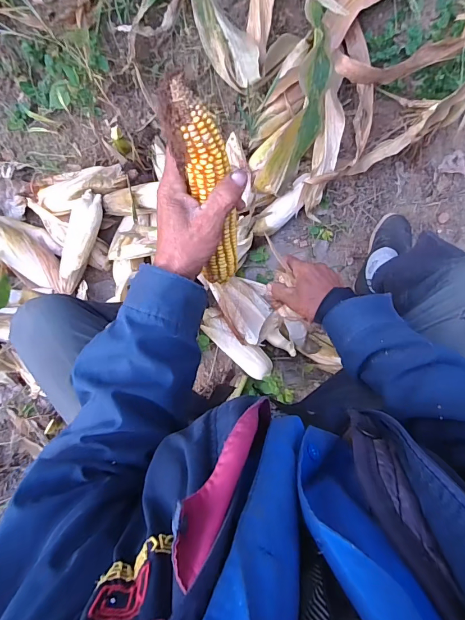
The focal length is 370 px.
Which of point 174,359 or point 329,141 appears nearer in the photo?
point 174,359

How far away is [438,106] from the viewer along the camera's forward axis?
2.612ft

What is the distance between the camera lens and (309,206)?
0.94m

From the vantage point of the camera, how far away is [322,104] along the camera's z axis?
0.87m

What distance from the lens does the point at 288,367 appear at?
93.1cm

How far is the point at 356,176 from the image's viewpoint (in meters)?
0.96

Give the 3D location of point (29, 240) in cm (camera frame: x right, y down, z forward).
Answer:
(-49.9, -17.0, 91.0)

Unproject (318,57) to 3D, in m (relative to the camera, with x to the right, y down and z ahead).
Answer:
(0.191, -0.565, 0.826)

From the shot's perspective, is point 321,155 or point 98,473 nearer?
point 98,473

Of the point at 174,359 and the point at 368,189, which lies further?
the point at 368,189

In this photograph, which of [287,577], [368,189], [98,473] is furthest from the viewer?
[368,189]

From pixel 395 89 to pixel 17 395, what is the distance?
4.062 feet

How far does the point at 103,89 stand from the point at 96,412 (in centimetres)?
80.7

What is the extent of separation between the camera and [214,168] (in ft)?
1.12

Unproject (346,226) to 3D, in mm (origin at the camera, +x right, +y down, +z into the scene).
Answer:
(300, -220, 976)

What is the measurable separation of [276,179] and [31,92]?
665 millimetres

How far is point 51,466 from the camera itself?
332 millimetres

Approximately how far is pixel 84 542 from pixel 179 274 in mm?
232

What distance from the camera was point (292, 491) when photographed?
240 millimetres

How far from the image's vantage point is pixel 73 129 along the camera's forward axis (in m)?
0.97

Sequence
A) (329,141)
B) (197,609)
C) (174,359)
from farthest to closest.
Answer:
(329,141) → (174,359) → (197,609)

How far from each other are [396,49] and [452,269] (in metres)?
0.72

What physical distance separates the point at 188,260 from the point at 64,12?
876mm
